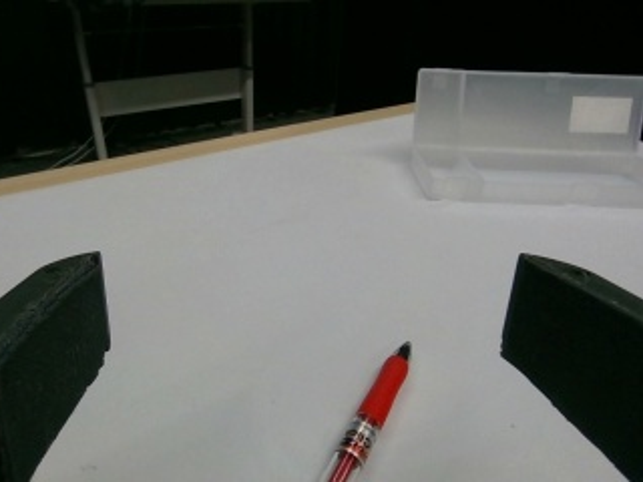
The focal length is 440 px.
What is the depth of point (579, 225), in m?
0.337
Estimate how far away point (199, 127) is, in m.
2.661
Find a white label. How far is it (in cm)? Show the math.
Location: (597, 113)
Edge pixels: (571, 115), (627, 115)
Span in the image = 627 − 571 = 56 px
Physical span ≈ 5.0 cm
Depth = focal length × physical span / span in the image = 440 × 5.0 / 56 = 39.3 cm
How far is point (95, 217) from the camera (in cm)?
34.6
